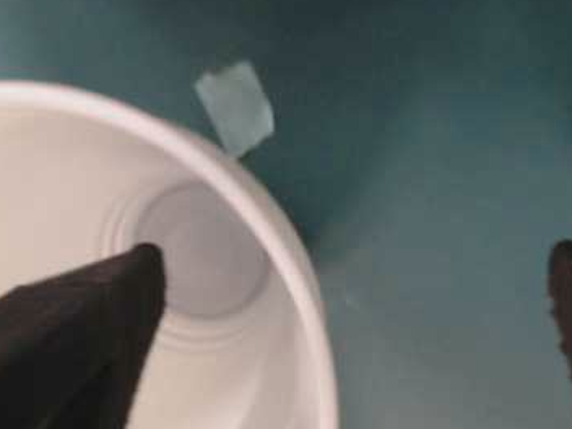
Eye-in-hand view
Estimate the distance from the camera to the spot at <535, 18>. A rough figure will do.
I'd say 187 mm.
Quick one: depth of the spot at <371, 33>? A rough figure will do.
194 mm or so.
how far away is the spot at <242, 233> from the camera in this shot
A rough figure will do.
Looks like 200 mm.
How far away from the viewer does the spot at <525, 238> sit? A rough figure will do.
Somewhere near 196 mm.
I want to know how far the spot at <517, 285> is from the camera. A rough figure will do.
About 198 mm.
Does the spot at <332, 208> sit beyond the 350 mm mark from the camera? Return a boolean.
False
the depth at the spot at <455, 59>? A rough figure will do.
Around 192 mm.
